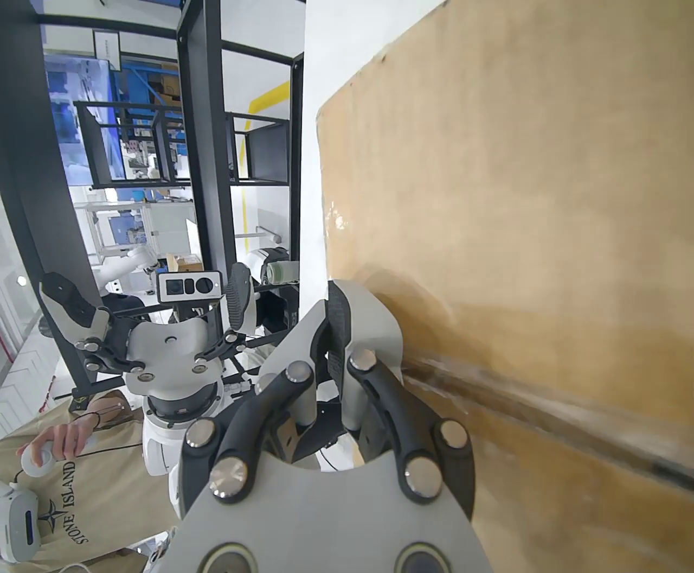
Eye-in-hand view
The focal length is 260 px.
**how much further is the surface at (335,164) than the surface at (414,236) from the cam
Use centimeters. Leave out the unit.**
3.0

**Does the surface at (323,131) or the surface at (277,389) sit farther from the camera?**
surface at (323,131)

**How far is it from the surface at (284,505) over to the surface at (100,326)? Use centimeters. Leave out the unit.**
20.4

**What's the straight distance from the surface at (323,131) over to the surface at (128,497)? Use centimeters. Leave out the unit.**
89.8

